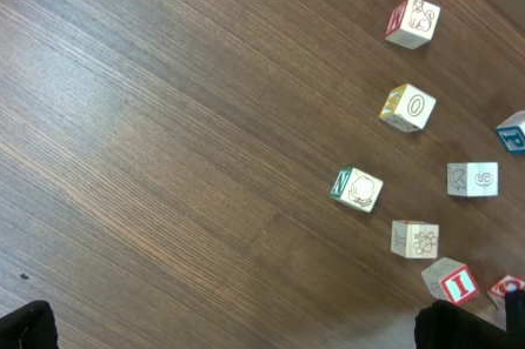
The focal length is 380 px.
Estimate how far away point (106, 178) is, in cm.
33.3
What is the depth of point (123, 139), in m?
0.334
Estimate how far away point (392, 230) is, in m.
0.363
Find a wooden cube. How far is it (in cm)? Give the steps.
Location: (413, 20)
Opposite edges: (391, 15), (433, 31)
Size in pixels = √((433 − 391)² + (31 − 15)²) = 45 px
Physical size ≈ 4.0 cm
Depth = focal length × physical size ÷ size in pixels = 380 × 4.0 ÷ 45 = 33.8 cm
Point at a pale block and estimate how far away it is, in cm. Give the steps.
Location: (356, 189)
Opposite edges: (350, 204), (363, 173)
Size in pixels = √((363 − 350)² + (204 − 173)²) = 34 px
Physical size ≈ 2.9 cm
Depth = focal length × physical size ÷ size in pixels = 380 × 2.9 ÷ 34 = 32.4 cm
